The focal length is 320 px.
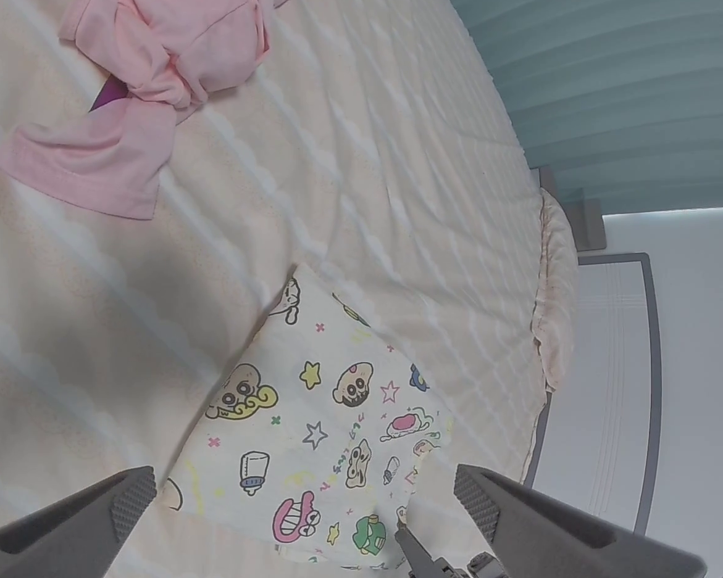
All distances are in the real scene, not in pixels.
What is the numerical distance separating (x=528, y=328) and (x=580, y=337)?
0.573 m

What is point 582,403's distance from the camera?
1.084 metres

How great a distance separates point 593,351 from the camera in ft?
3.900

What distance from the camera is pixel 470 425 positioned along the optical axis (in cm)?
56.6

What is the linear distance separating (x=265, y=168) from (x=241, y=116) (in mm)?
50

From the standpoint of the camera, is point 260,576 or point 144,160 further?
point 260,576

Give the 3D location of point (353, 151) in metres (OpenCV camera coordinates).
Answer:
(-0.006, -0.154, 0.348)

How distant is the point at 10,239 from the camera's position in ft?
0.367

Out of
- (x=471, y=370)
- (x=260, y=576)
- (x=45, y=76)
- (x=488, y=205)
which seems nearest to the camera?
(x=45, y=76)

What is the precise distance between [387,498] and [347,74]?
49.4 centimetres

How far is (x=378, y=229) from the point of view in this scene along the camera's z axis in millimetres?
370

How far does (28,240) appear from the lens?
120 millimetres

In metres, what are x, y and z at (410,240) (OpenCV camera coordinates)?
(0.065, -0.063, 0.422)

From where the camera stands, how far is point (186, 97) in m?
0.182

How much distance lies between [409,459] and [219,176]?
0.365m

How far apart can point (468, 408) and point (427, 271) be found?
28.1cm

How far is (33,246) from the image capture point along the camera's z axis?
0.122 metres

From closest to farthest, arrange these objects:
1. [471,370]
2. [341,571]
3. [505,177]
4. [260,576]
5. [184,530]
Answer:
[184,530] → [260,576] → [341,571] → [471,370] → [505,177]

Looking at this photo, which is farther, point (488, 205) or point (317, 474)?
point (488, 205)

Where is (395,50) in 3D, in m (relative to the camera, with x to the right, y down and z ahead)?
(0.069, -0.388, 0.463)

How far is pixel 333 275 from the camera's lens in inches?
11.95

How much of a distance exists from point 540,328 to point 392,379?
833 millimetres
